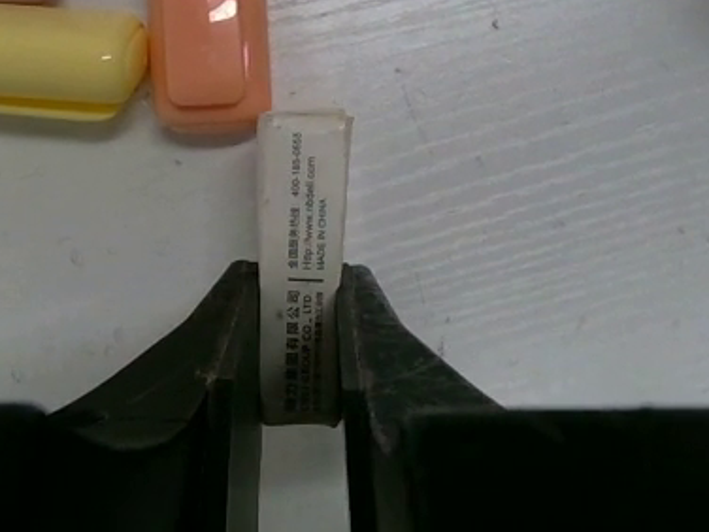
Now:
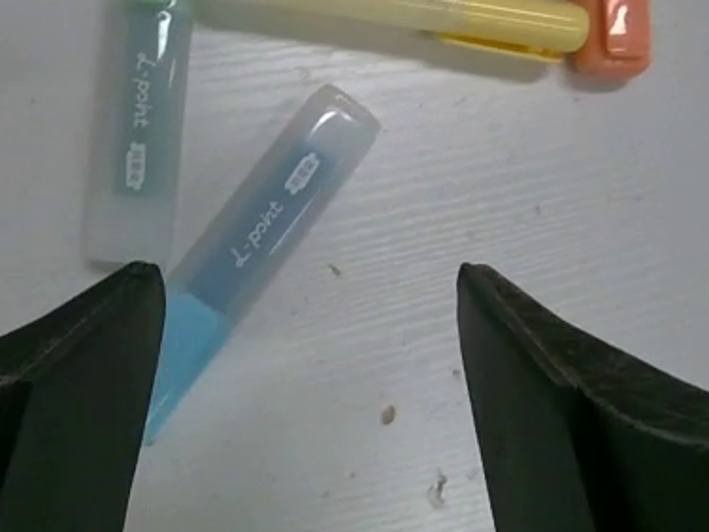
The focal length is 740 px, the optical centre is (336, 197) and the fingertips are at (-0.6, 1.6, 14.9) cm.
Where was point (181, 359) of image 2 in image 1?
out of view
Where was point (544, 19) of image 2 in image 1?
[39, 53]
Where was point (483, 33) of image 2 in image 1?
out of view
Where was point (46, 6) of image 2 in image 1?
out of view
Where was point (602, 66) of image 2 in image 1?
[178, 121]
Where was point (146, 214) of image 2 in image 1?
out of view
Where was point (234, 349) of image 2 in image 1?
out of view
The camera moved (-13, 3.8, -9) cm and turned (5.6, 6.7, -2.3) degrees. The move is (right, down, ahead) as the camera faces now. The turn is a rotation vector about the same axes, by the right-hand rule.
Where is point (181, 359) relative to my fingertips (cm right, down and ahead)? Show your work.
In image 1: out of view, so can't triangulate
Estimated depth ~ 20.3 cm
Right of the camera = (x - centre x) * depth / focal length = (181 - 336) * 20.3 / 740 = -4.3 cm
Down from the camera = (y - centre y) * depth / focal length = (359 - 197) * 20.3 / 740 = 4.4 cm
From the fingertips = (right, down, depth) - fingertips = (-4.3, 4.4, 20.3) - (-0.6, 1.6, 14.9) = (-3.7, 2.8, 5.4) cm
Between the fingers? no
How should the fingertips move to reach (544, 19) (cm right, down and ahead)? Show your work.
In image 1: (39, 53)
Lens distortion: small
With the camera's turn undone = (39, 53) rotated by (-5.6, -6.7, 2.3) degrees = (-56, 107)
Shift in x = -56 - 544 = -600 px
Pixels from centre = -56 - 336 = -392 px
Depth = (focal length * move right - pixels from centre * move ahead) / shift = (740 * (-13) - (-392) * (-9)) / (-600) = (-9620 - 3528) / (-600) = -13148 / (-600) = 21.9 cm
Right of the camera = (x - centre x) * depth / focal length = (544 - 336) * 21.9 / 740 = 6.2 cm
Down from the camera = (y - centre y) * depth / focal length = (19 - 197) * 21.9 / 740 = -5.3 cm
From the fingertips = (right, down, depth) - fingertips = (6.2, -5.3, 21.9) - (-0.6, 1.6, 14.9) = (6.8, -6.9, 7.0) cm
Between the fingers? no
